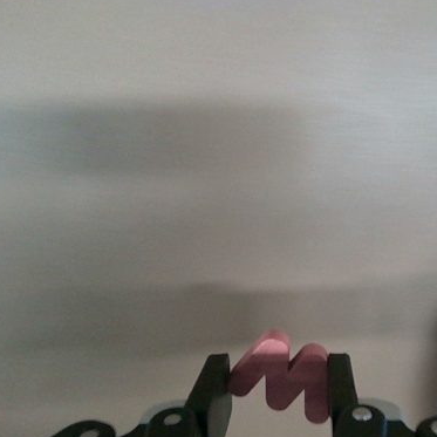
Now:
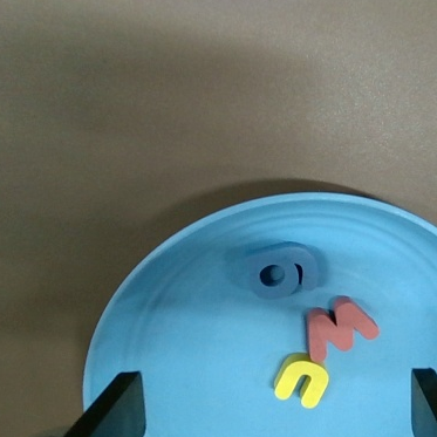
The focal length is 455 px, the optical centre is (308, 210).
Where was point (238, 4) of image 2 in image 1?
out of view
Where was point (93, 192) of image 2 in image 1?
[410, 265]
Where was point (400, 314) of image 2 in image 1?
out of view
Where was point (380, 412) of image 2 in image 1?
out of view
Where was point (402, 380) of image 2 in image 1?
out of view
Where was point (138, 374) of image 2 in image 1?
on the gripper
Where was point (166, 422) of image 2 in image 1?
out of view
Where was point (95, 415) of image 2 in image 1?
on the gripper
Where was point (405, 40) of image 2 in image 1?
out of view
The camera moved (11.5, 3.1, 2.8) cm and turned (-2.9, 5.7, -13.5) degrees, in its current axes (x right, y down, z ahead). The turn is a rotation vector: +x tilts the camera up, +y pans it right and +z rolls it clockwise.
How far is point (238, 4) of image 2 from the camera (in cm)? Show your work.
In image 1: out of view, so can't triangulate
Depth by eye ≈ 18.6 cm
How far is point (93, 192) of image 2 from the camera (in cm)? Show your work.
In image 1: (410, 265)
Lens distortion: small
With the camera's turn undone = (410, 265) rotated by (2.9, -5.7, 13.5) degrees = (351, 258)
Shift in x = 351 - 93 = 258 px
Pixels from centre = 351 - 308 = 43 px
Depth = (focal length * move right - pixels from centre * move ahead) / shift = (455 * 11.5 - 43 * 2.8) / 258 = (5232.5 - 120.4) / 258 = 5112.1 / 258 = 19.8 cm
